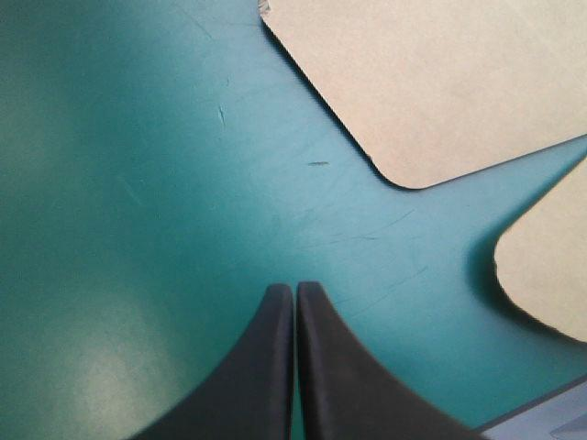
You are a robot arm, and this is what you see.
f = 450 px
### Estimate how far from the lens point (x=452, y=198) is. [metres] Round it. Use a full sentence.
Looking through the camera, point (x=452, y=198) is about 0.20m away.

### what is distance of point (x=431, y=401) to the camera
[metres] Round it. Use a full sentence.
The depth of point (x=431, y=401) is 0.19m.

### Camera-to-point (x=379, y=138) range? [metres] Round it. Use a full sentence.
Relative to the camera, point (x=379, y=138) sits at a depth of 0.21m.

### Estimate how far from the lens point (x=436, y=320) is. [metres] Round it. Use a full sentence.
Looking through the camera, point (x=436, y=320) is about 0.19m away.

